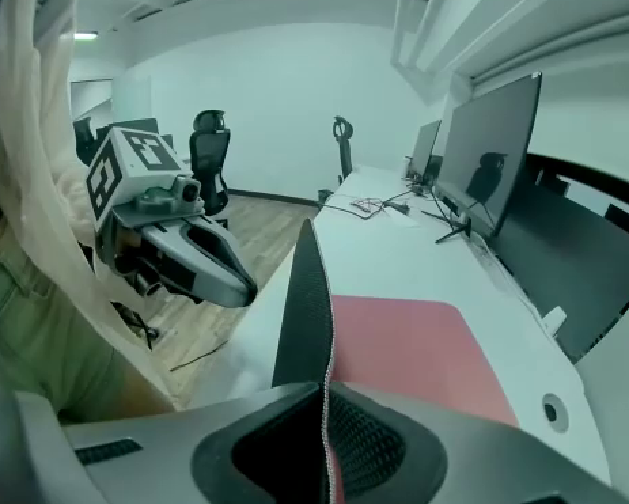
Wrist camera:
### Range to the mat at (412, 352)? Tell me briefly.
Roughly 0.23 metres from the viewpoint.

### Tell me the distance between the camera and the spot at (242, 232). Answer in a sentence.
The depth is 2.19 metres.

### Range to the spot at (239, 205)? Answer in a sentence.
It's roughly 2.91 metres from the lens.

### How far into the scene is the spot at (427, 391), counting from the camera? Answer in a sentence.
The spot at (427, 391) sits about 0.18 metres away.

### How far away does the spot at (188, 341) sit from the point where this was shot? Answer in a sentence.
I'd say 1.01 metres.

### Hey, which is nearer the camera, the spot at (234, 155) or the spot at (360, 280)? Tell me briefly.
The spot at (360, 280), I think.

